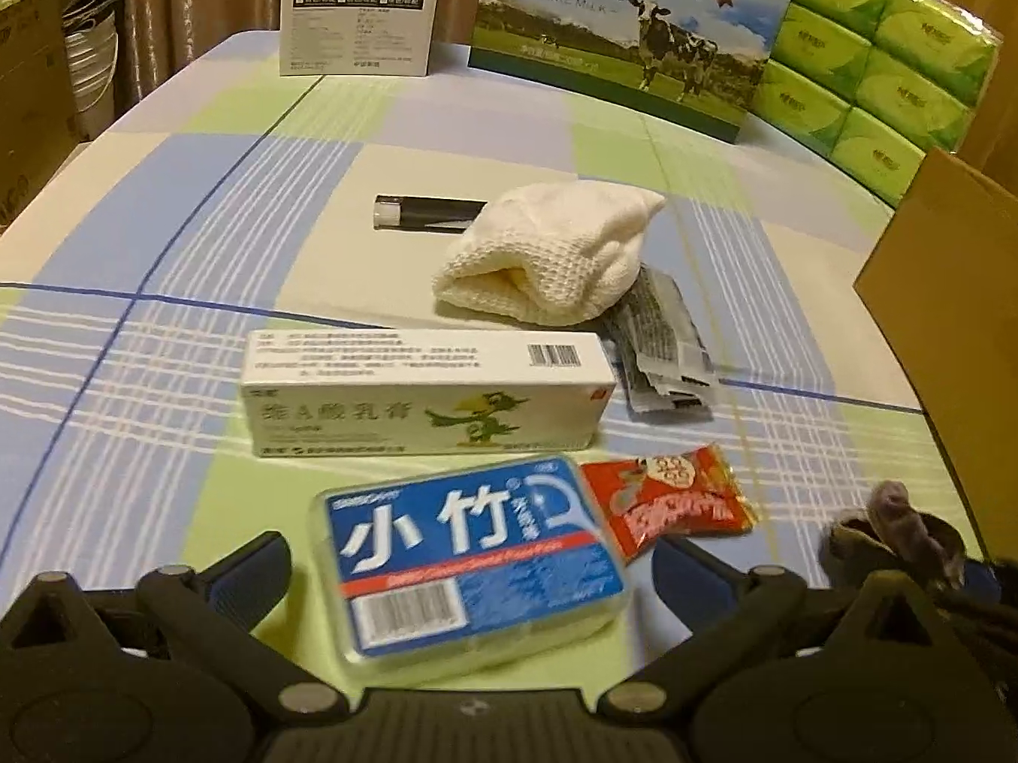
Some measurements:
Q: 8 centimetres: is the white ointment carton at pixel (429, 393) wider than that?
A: No
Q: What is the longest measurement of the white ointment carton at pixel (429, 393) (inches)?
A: 5.0 inches
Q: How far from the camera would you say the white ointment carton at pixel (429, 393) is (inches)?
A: 7.2 inches
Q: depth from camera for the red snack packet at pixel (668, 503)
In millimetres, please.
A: 187 millimetres
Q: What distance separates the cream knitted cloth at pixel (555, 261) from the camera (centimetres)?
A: 21.7 centimetres
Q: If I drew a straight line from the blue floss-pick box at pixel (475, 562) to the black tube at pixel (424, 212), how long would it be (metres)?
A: 0.204 metres
